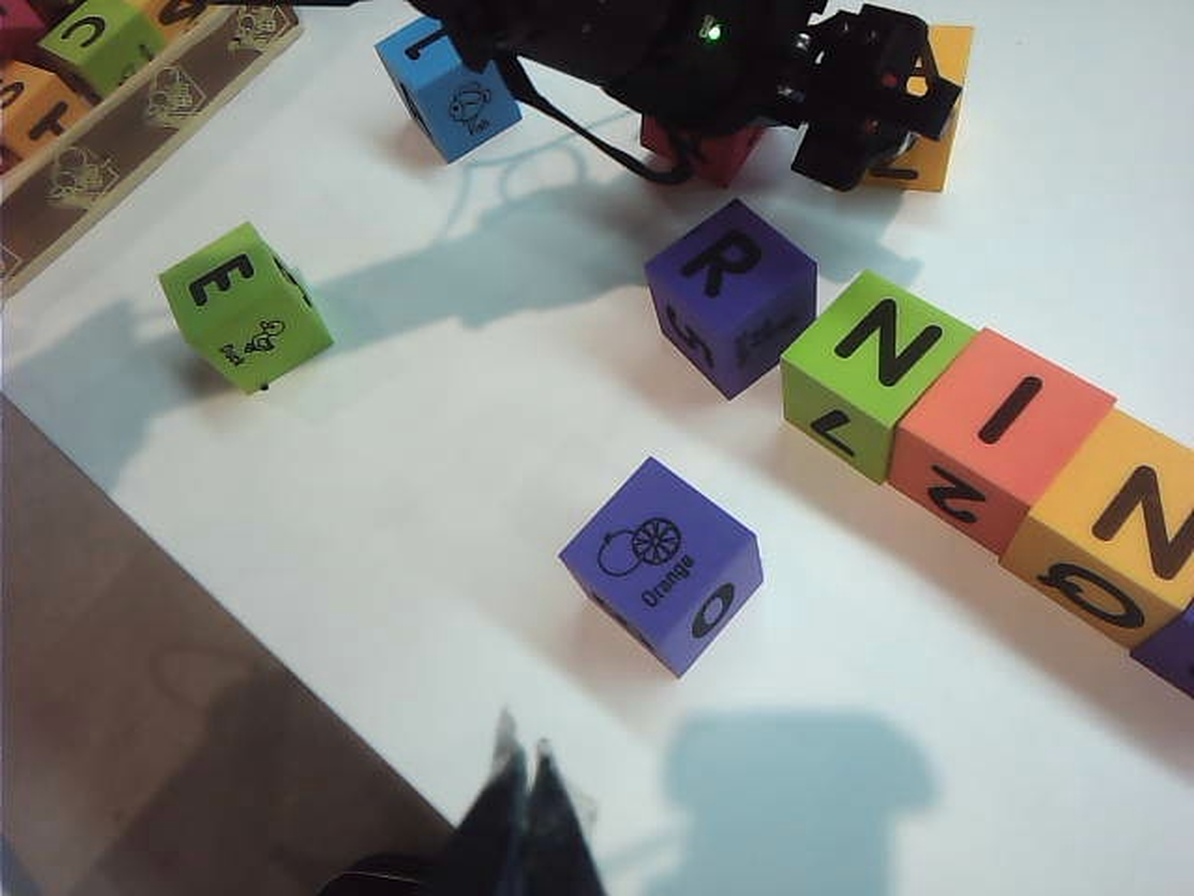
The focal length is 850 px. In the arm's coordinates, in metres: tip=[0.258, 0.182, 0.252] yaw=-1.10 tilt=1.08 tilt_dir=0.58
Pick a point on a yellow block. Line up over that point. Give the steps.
Yellow block: at (922, 168)
Spot straight below the gripper: (720, 889)
Error right in the picture ≈ 0.109 m
Error up in the picture ≈ 0.297 m
Picture right, in the arm's axes = (cos(yaw), sin(yaw)) = (cos(-1.10), sin(-1.10)) = (0.454, -0.891)
Picture up, in the arm's axes = (-sin(yaw), cos(yaw)) = (0.891, 0.454)
Move = error right * picture right + error up * picture up = 0.109 * (0.454, -0.891) + 0.297 * (0.891, 0.454) = (0.314, 0.038) m
Target = tip + move = (0.258, 0.182) + (0.314, 0.038) = (0.572, 0.220) m
Length of the move = sqrt(0.314^2 + 0.038^2) = 0.316 m
Already lined up (within 0.02 m)? 0.316 >= 0.02, so no
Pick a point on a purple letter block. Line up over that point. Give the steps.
Purple letter block: at (1166, 652)
Spot straight below the gripper: (720, 889)
Error right in the picture ≈ 0.153 m
Error up in the picture ≈ 0.070 m
Picture right, in the arm's axes = (cos(yaw), sin(yaw)) = (cos(-1.10), sin(-1.10)) = (0.454, -0.891)
Picture up, in the arm's axes = (-sin(yaw), cos(yaw)) = (0.891, 0.454)
Move = error right * picture right + error up * picture up = 0.153 * (0.454, -0.891) + 0.070 * (0.891, 0.454) = (0.132, -0.105) m
Target = tip + move = (0.258, 0.182) + (0.132, -0.105) = (0.390, 0.077) m
Length of the move = sqrt(0.132^2 + (-0.105)^2) = 0.169 m
Already lined up (within 0.02 m)? 0.169 >= 0.02, so no
